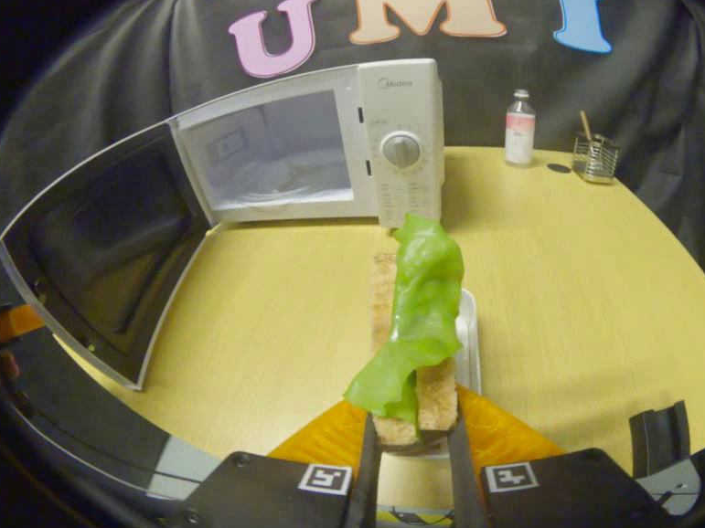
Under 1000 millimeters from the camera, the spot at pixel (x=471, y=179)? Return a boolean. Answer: True
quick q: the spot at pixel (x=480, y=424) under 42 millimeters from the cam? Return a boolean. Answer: False
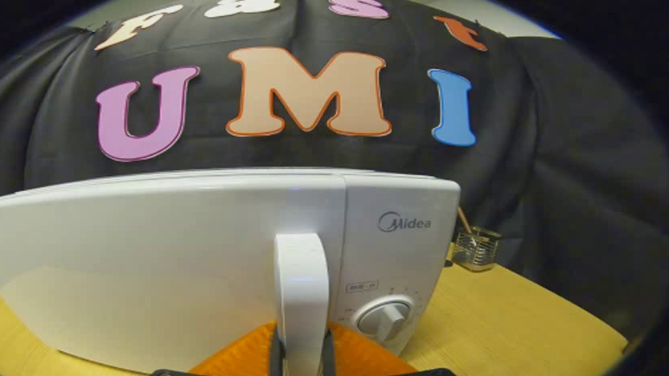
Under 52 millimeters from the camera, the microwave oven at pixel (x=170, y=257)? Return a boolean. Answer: False
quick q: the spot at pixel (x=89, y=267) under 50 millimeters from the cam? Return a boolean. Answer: False
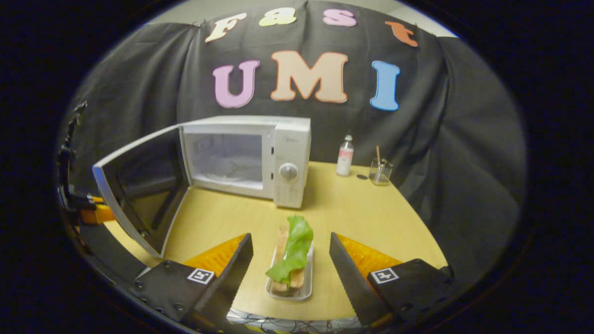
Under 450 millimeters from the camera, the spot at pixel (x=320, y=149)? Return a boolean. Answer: False
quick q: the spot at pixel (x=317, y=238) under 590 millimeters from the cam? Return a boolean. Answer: True
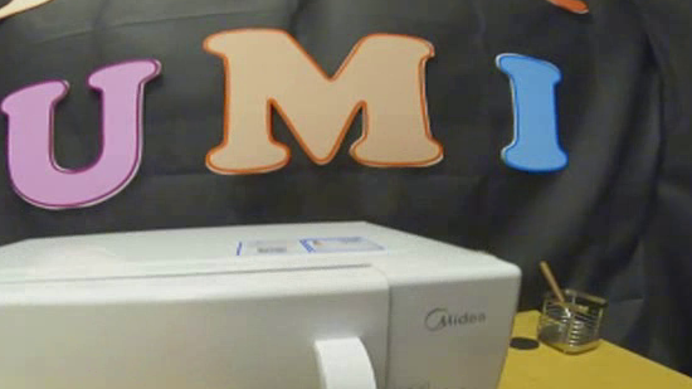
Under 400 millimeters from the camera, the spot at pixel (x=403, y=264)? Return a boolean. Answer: True
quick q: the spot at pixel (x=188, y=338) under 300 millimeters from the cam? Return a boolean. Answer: True
